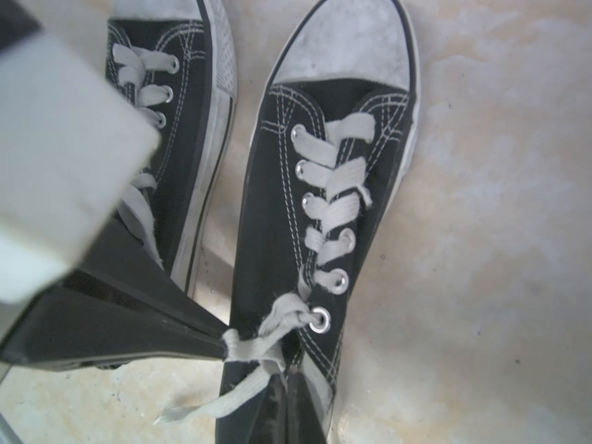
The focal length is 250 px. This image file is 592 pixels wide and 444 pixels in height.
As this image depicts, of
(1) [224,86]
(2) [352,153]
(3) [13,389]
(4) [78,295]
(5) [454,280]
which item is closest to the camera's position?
(4) [78,295]

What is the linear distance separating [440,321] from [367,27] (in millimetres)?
141

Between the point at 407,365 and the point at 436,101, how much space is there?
13.9 centimetres

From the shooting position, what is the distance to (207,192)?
163 millimetres

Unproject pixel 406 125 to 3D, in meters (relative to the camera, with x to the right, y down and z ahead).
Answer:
(0.048, -0.038, 0.111)

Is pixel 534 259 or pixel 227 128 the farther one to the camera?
pixel 227 128

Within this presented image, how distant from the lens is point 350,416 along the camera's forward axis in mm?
141

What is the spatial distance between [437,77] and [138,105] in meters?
0.178

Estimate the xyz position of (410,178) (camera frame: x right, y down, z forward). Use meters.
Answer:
(0.065, -0.023, 0.145)

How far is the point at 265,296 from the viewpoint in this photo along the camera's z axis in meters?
0.121

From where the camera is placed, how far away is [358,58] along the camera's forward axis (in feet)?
0.388

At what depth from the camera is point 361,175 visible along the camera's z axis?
10.6 centimetres

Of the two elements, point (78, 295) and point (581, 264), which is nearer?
point (78, 295)

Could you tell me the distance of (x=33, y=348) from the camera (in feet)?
0.215

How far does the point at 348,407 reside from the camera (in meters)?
0.142

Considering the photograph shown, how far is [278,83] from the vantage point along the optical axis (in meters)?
0.130

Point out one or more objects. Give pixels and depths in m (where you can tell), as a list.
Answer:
- top eyelet (320,319): 0.101 m
- white laces (336,180)

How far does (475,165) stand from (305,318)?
120mm
